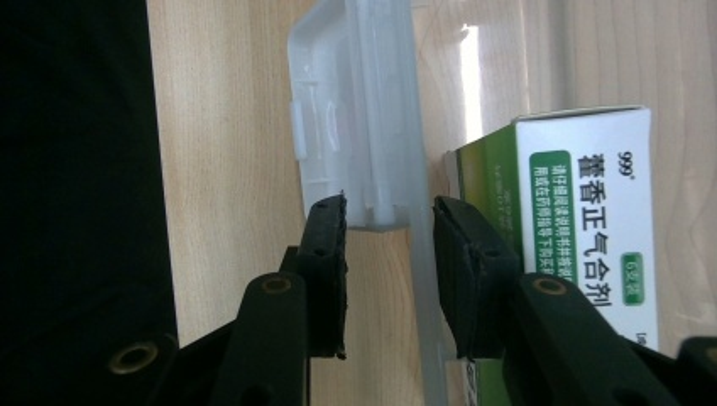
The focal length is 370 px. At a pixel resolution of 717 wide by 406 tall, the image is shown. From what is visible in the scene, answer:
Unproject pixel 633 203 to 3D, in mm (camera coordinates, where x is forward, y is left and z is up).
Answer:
(79, -60, 0)

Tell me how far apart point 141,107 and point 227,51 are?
92 millimetres

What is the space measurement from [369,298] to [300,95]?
0.10 metres

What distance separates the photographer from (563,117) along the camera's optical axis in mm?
80

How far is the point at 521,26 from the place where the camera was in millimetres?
169

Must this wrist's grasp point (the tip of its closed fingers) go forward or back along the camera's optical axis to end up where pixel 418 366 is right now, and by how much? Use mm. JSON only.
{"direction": "forward", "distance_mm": 70}

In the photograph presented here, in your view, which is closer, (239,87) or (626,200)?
(626,200)

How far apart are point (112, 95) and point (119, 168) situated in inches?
1.84

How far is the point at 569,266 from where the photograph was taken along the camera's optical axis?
81 millimetres

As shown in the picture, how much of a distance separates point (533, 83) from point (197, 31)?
0.537ft

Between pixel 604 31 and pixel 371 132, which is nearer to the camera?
pixel 371 132

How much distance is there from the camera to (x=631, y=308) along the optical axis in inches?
3.20

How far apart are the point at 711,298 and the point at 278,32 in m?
0.24

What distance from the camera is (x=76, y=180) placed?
0.23 meters

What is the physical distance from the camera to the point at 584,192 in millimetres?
80

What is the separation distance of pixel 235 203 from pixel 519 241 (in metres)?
0.14

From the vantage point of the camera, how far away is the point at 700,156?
0.545 feet

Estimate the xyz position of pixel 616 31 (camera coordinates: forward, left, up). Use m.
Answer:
(0.166, -0.118, 0.078)

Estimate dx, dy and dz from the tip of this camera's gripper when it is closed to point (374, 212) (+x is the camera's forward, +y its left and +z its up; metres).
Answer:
(-0.037, 0.005, 0.005)

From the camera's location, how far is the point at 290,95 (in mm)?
179

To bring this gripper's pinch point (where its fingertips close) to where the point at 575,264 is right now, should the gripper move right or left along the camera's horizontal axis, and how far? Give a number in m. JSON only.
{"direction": "right", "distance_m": 0.040}

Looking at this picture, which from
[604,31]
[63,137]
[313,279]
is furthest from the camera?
[63,137]

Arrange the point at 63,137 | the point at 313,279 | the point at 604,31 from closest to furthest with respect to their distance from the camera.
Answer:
1. the point at 313,279
2. the point at 604,31
3. the point at 63,137

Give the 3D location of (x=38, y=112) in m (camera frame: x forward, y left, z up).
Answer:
(0.235, 0.206, 0.058)

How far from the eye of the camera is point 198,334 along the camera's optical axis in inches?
7.46

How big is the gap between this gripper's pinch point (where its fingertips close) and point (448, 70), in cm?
9.8

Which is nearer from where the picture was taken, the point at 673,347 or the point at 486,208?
the point at 486,208
